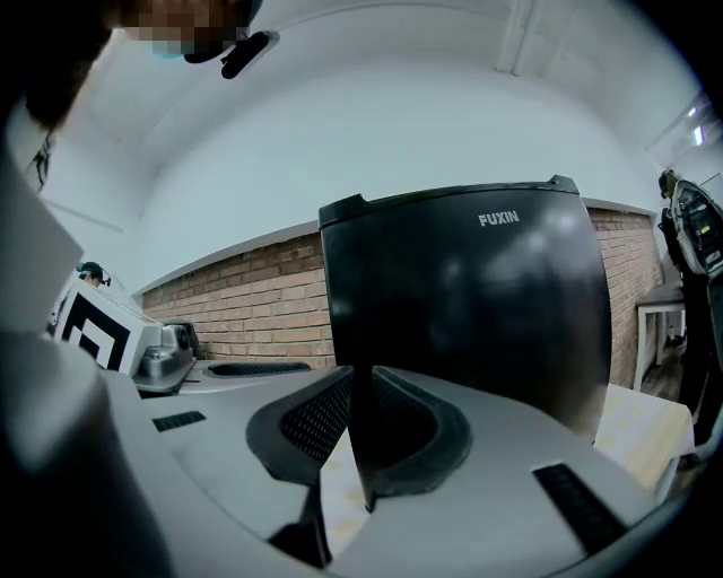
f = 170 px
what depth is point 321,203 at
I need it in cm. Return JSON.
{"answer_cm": 59.0}
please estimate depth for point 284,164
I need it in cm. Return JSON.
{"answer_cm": 65.5}
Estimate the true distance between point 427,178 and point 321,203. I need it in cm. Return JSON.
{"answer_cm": 39.9}
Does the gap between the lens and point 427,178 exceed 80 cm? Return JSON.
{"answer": false}
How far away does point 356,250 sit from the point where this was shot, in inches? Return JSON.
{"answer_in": 7.3}
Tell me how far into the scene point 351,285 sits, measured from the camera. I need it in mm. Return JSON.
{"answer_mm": 181}
